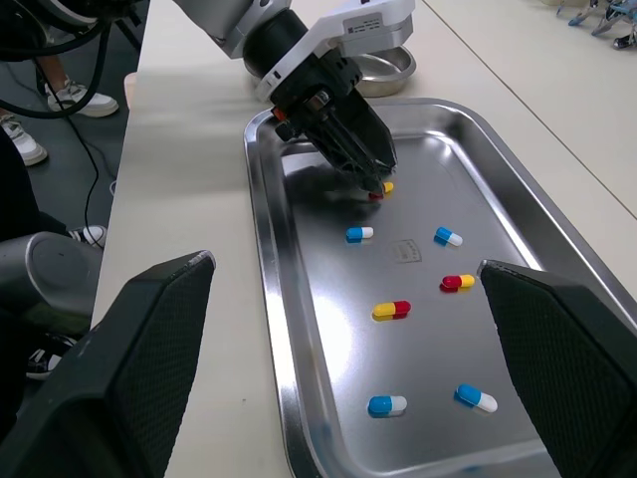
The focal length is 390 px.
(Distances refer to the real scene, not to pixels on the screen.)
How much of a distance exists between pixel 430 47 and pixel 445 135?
19.2 centimetres

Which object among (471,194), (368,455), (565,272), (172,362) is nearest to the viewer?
(172,362)

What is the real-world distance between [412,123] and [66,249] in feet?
1.162

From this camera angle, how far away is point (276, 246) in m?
0.231

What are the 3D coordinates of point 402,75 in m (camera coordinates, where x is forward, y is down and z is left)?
(0.374, -0.165, -0.084)

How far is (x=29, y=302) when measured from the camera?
342mm

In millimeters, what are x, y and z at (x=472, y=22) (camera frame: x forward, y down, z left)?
(524, -307, -216)

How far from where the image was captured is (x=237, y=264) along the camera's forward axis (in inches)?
9.83

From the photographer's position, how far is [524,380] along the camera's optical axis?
0.268 feet

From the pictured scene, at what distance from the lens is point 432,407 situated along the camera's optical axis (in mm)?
200

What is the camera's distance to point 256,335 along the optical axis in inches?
8.68

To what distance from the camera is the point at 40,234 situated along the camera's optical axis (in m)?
0.368

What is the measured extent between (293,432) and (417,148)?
25.6cm

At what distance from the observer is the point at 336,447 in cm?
18.0

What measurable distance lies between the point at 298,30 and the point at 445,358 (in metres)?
0.224

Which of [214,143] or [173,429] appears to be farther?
[214,143]

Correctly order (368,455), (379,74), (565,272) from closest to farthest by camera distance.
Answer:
(368,455), (565,272), (379,74)

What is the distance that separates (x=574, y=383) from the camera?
0.066m

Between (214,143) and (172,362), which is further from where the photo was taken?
(214,143)

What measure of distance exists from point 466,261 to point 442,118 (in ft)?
0.476

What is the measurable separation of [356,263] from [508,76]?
330mm

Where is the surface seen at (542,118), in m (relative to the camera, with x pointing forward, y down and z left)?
(0.379, -0.126, -0.227)

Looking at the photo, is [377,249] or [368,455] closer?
[368,455]
